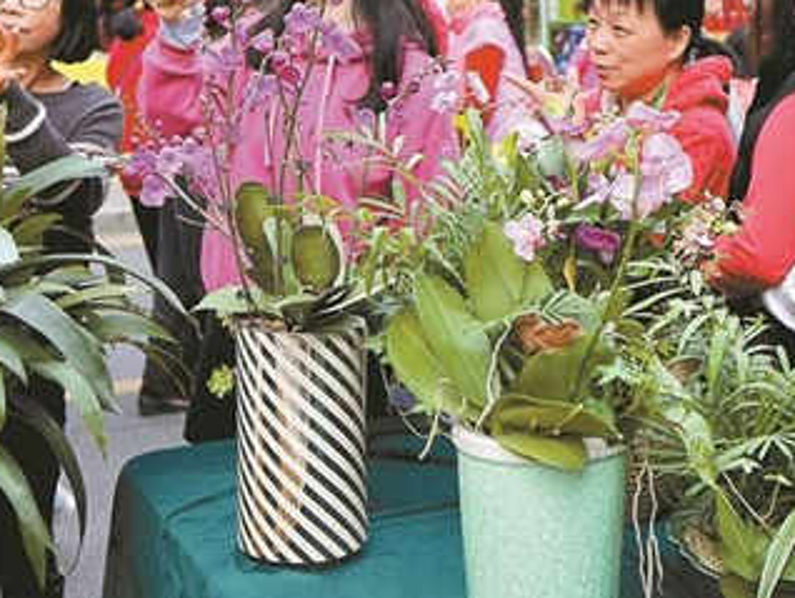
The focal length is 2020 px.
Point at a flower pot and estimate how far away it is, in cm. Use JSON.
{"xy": [301, 446], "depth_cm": 247.9}
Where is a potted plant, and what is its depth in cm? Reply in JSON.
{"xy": [281, 288], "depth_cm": 253.4}
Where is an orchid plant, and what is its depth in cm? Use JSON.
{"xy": [536, 281], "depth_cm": 238.7}
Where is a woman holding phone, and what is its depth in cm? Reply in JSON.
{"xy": [343, 78], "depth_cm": 327.2}
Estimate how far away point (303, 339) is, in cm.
247.2
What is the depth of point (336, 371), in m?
2.495
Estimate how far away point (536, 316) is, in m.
2.341
